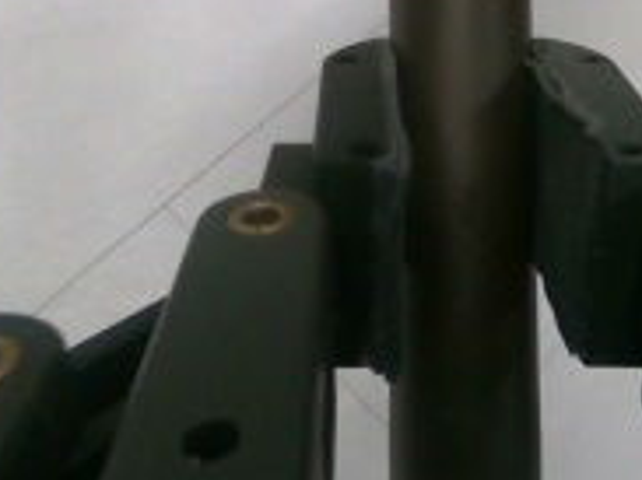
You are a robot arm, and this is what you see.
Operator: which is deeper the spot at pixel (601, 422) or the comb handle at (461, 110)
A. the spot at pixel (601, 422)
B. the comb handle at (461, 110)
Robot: A
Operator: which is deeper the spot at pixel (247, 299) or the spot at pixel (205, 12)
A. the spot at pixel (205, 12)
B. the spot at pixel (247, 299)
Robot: A
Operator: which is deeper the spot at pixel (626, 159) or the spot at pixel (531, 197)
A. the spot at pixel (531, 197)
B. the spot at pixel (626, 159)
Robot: A
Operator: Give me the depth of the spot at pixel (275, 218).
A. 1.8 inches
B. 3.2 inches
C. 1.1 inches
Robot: B
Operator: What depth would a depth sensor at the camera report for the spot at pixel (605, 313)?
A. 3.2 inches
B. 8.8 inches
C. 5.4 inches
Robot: A
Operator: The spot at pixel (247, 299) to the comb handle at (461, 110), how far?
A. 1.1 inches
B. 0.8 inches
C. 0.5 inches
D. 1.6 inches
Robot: D
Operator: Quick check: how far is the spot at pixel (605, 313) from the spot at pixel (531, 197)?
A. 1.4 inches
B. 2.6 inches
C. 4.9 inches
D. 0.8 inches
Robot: D
